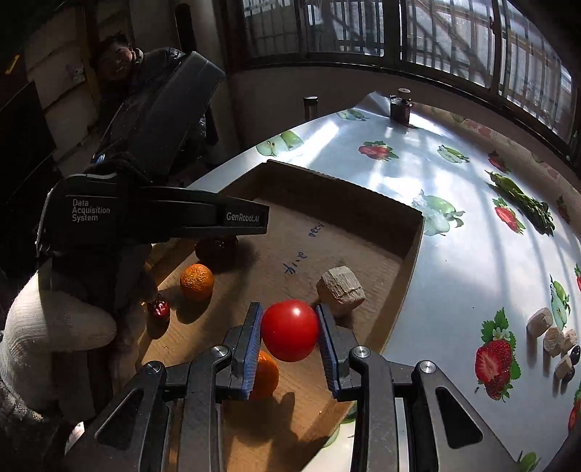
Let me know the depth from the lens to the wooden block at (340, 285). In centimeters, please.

Approximately 15 cm

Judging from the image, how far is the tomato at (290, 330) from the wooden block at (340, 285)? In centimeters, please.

Approximately 6 cm

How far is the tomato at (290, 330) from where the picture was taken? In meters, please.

Approximately 0.10 m

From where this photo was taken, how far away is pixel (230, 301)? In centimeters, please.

Approximately 19 cm

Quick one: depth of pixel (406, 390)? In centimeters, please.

Approximately 6 cm

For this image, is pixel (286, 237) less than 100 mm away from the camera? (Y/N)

N

